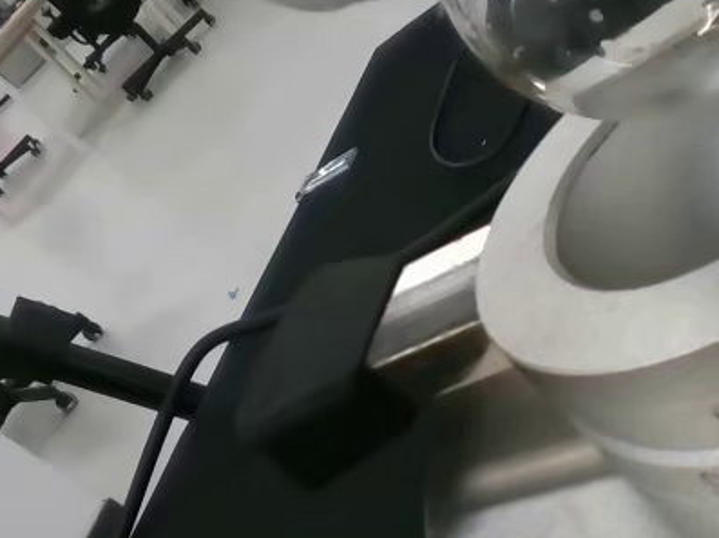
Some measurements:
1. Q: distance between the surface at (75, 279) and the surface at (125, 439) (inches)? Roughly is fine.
53 in
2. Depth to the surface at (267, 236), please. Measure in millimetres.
2737 mm
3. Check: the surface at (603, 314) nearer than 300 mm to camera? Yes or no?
yes
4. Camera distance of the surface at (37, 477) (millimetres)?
2147 mm
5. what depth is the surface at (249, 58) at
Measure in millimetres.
4172 mm
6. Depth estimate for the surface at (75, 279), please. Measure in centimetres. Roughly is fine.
374 cm
